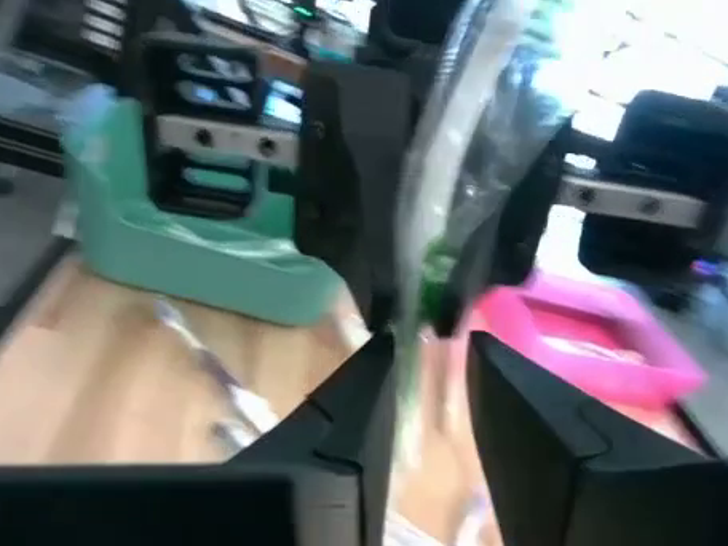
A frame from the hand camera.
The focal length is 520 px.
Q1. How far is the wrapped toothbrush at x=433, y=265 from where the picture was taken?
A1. Depth: 3.8 in.

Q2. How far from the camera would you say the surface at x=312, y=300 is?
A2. I'd estimate 20.0 in.

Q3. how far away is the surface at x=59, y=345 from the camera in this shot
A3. Maybe 16.2 in.

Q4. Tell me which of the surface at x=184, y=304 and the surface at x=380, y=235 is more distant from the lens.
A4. Looks like the surface at x=184, y=304.

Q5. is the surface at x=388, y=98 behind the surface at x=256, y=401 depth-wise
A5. no

